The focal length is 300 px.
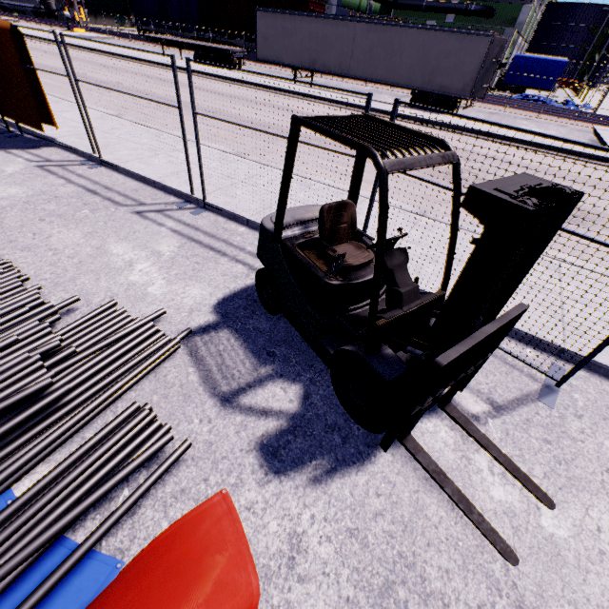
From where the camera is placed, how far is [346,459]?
2.64 metres

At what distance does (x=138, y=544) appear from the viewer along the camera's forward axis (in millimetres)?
2082

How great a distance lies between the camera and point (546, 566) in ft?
7.27

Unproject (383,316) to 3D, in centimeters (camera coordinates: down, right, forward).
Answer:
(10, 64, 247)

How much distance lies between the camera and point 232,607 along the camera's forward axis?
69.1 inches

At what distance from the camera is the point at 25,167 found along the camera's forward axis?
647cm

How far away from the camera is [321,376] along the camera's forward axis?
326cm

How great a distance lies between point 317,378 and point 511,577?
6.76 ft

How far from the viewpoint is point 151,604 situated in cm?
167

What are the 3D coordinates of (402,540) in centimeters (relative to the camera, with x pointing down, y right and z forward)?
(174, 73, 225)

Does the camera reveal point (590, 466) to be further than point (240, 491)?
Yes

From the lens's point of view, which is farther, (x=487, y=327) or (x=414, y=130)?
(x=414, y=130)

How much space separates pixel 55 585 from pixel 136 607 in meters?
0.55

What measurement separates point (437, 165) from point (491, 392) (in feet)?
8.27

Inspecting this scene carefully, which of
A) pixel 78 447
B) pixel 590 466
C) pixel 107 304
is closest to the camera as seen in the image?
pixel 78 447

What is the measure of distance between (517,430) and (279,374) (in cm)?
243

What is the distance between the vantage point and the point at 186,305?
12.6ft

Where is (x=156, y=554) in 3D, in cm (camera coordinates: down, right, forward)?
(162, -96, 197)

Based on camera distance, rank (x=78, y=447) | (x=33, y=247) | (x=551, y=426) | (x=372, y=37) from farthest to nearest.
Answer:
(x=372, y=37), (x=33, y=247), (x=551, y=426), (x=78, y=447)

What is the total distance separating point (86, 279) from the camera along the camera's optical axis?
13.3 ft

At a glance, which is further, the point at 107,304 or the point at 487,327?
the point at 107,304

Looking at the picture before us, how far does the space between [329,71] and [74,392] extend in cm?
2375

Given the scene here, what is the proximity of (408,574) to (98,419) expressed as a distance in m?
2.74
